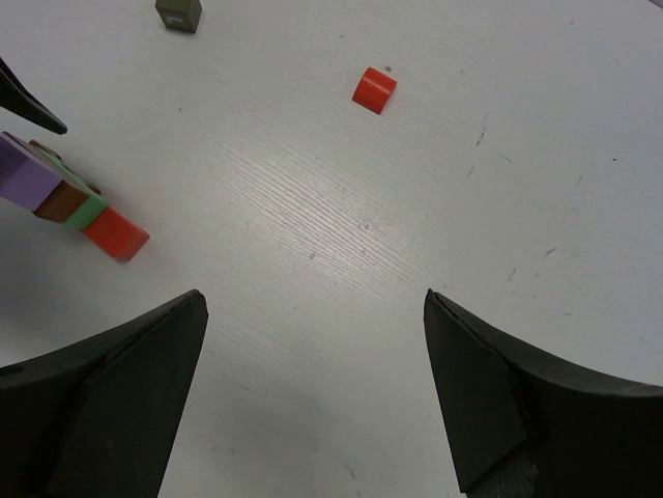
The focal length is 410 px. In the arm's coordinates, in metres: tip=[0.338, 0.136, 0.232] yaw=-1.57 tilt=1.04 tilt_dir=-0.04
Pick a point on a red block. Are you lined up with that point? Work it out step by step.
Red block: at (120, 239)
Spot straight below the gripper: (309, 310)
Gap right in the picture ≈ -0.157 m
Gap up in the picture ≈ 0.056 m
Picture right, in the arm's axes = (cos(yaw), sin(yaw)) = (cos(-1.57), sin(-1.57)) = (0.001, -1.000)
Picture up, in the arm's axes = (-sin(yaw), cos(yaw)) = (1.000, 0.001)
Move = gap right · picture right + gap up · picture up = -0.157 · (0.001, -1.000) + 0.056 · (1.000, 0.001) = (0.056, 0.157) m
Goal = tip + move = (0.338, 0.136) + (0.056, 0.157) = (0.394, 0.293) m
Length of the move = √(0.056² + 0.157²) = 0.167 m
Lined up (within 0.02 m)? 0.167 ≥ 0.02, so no
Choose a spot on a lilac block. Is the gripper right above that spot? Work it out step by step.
Lilac block: at (28, 182)
Spot straight below the gripper: (309, 310)
Gap right in the picture ≈ -0.184 m
Gap up in the picture ≈ 0.078 m
Picture right, in the arm's axes = (cos(yaw), sin(yaw)) = (cos(-1.57), sin(-1.57)) = (0.001, -1.000)
Picture up, in the arm's axes = (-sin(yaw), cos(yaw)) = (1.000, 0.001)
Move = gap right · picture right + gap up · picture up = -0.184 · (0.001, -1.000) + 0.078 · (1.000, 0.001) = (0.078, 0.184) m
Goal = tip + move = (0.338, 0.136) + (0.078, 0.184) = (0.416, 0.320) m
Length of the move = √(0.078² + 0.184²) = 0.200 m
Lined up (within 0.02 m)? 0.200 ≥ 0.02, so no
